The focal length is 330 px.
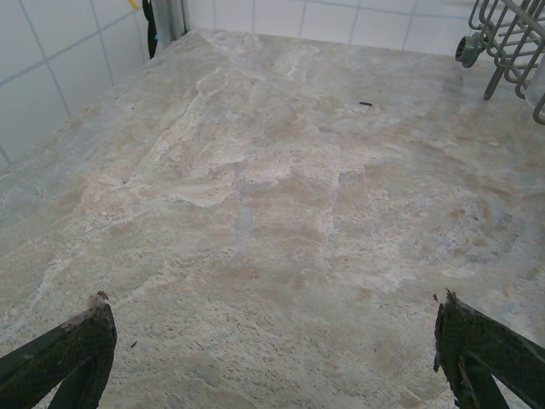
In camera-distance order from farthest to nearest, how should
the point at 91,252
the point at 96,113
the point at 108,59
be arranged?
the point at 108,59 → the point at 96,113 → the point at 91,252

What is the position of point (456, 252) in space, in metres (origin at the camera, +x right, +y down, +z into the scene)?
(0.105, 0.026, 0.189)

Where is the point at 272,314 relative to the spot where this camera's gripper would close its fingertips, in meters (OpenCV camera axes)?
(-0.001, 0.019, 0.062)

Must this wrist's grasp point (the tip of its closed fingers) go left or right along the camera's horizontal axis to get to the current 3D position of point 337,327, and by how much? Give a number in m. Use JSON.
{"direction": "right", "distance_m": 0.029}

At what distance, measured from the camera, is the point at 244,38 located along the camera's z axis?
444 millimetres

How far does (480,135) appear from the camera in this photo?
0.927 feet

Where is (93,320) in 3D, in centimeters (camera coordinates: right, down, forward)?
(-4.5, 2.9, 8.4)

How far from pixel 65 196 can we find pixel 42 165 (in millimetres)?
45

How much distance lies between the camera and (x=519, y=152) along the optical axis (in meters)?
0.267

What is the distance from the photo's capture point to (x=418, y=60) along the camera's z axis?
1.332 ft

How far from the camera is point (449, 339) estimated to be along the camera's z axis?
88 mm

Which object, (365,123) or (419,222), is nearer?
(419,222)

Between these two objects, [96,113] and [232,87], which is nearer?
[96,113]

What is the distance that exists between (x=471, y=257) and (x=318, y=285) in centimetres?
9.1

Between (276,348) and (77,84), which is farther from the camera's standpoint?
(77,84)

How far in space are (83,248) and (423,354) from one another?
18.0 cm

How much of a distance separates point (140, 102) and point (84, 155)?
0.087m

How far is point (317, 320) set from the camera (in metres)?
0.156

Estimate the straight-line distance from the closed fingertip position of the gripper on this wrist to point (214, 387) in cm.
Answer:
6.1

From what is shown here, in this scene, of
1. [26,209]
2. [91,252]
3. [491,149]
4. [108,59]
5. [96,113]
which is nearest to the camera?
[91,252]

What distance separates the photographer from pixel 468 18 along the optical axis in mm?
430

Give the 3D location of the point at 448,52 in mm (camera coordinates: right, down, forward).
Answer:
(247, -214, 461)

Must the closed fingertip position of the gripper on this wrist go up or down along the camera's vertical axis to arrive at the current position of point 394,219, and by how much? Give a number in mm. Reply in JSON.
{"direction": "up", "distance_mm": 25}

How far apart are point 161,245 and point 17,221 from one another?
0.091 metres

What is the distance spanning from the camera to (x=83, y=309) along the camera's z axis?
15.7 centimetres

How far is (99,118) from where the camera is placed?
0.283 m

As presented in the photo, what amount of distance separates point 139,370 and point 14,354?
0.270 ft
